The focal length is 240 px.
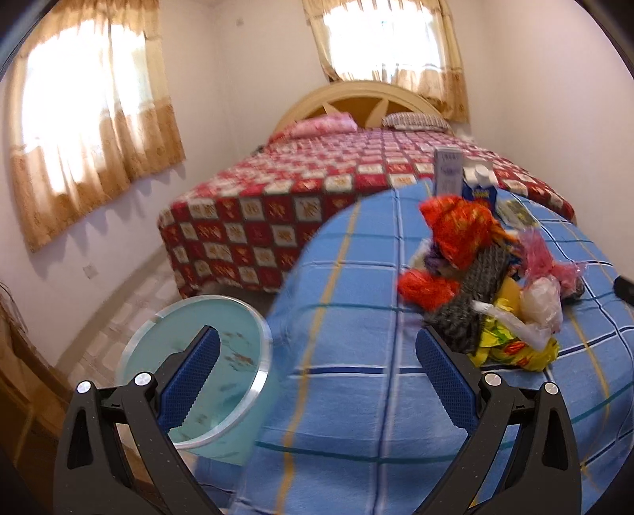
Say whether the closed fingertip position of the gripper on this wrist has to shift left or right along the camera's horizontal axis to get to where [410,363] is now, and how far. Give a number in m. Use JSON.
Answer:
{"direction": "right", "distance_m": 0.079}

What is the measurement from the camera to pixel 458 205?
209mm

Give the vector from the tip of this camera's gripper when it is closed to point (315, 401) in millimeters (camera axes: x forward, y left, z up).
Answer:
(53, 1, -84)

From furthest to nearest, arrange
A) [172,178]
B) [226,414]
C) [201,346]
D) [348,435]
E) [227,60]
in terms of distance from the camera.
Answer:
[227,60] → [172,178] → [226,414] → [348,435] → [201,346]

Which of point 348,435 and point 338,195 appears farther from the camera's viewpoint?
point 338,195

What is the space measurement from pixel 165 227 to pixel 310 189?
2.305ft

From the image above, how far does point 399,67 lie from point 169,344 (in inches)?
110.32

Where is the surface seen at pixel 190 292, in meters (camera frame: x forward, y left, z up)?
(1.157, 0.670, -0.169)

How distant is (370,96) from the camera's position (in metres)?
2.041

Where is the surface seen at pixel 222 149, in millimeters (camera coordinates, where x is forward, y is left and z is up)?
(2427, 1083, 1265)

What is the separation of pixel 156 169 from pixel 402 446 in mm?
2116

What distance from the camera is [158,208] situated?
1.669 m

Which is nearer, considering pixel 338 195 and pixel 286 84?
pixel 338 195

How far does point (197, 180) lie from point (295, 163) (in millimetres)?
1562

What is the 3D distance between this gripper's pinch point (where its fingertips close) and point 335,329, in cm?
10.4

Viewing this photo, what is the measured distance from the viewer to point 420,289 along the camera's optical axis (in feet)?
0.747

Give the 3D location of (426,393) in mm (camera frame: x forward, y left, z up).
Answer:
(157, -86, -104)

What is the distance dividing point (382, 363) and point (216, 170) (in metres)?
2.689

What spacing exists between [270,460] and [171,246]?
106.3cm

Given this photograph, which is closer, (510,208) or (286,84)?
(510,208)

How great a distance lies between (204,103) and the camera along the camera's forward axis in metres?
1.990

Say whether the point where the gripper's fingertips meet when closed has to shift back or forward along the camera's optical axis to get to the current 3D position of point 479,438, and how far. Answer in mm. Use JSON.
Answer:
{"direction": "back", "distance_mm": 92}

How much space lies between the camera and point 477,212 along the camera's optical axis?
201 mm

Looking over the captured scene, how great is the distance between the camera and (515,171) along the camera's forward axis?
0.659 m

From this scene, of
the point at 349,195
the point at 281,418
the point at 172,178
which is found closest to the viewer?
the point at 281,418

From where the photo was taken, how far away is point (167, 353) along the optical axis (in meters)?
0.310

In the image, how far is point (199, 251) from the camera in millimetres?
984
